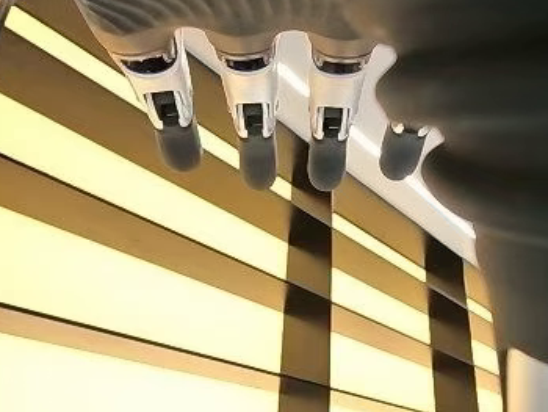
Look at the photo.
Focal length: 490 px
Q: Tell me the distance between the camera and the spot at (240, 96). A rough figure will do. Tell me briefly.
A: Estimated at 16 cm.
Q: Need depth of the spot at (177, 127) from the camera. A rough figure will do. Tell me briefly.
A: 16 cm, roughly.
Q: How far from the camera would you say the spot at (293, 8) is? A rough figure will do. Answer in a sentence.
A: That's 9 cm.
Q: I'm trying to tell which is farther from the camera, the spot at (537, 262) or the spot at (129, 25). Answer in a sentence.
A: My answer is the spot at (129, 25).
